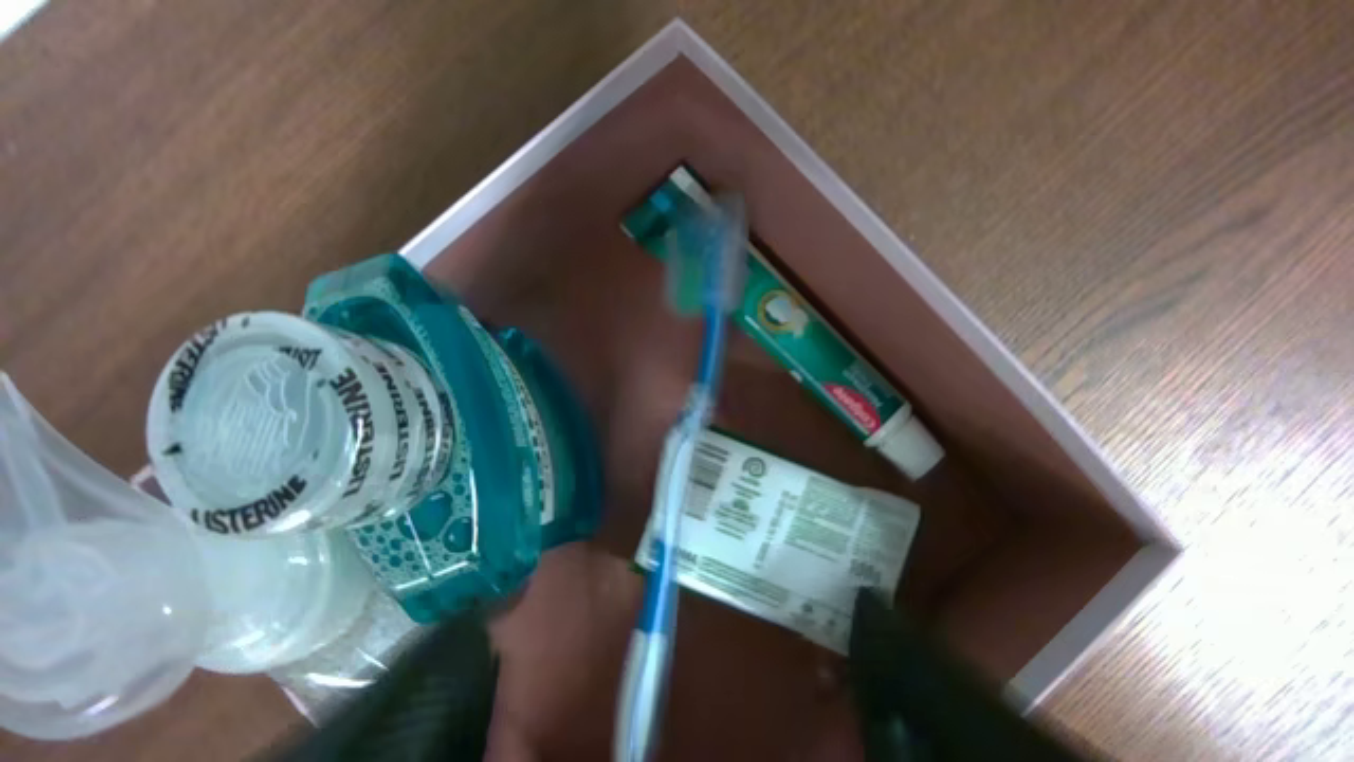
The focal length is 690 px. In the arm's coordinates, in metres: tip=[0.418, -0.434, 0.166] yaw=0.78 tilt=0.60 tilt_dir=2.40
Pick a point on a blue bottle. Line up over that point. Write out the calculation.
Blue bottle: at (515, 500)
Spot straight below the gripper: (688, 542)
Offset right in the picture ≈ -0.035 m
Offset up in the picture ≈ 0.016 m
Picture right, in the arm's axes = (cos(yaw), sin(yaw)) = (cos(0.78), sin(0.78)) = (0.711, 0.703)
Picture up, in the arm's axes = (-sin(yaw), cos(yaw)) = (-0.703, 0.711)
Move = offset right · picture right + offset up · picture up = -0.035 · (0.711, 0.703) + 0.016 · (-0.703, 0.711) = (-0.036, -0.013) m
New position = tip + move = (0.418, -0.434) + (-0.036, -0.013) = (0.382, -0.447) m
Distance to move = √((-0.036)² + (-0.013)²) = 0.038 m
Lined up already (within 0.02 m)? 0.038 ≥ 0.02, so no
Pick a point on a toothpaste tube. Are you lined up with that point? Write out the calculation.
Toothpaste tube: at (777, 318)
Spot straight below the gripper: (688, 542)
Offset right in the picture ≈ 0.032 m
Offset up in the picture ≈ 0.079 m
Picture right, in the arm's axes = (cos(yaw), sin(yaw)) = (cos(0.78), sin(0.78)) = (0.711, 0.703)
Picture up, in the arm's axes = (-sin(yaw), cos(yaw)) = (-0.703, 0.711)
Move = offset right · picture right + offset up · picture up = 0.032 · (0.711, 0.703) + 0.079 · (-0.703, 0.711) = (-0.033, 0.079) m
New position = tip + move = (0.418, -0.434) + (-0.033, 0.079) = (0.385, -0.355) m
Distance to move = √((-0.033)² + 0.079²) = 0.086 m
Lined up (within 0.02 m)? 0.086 ≥ 0.02, so no
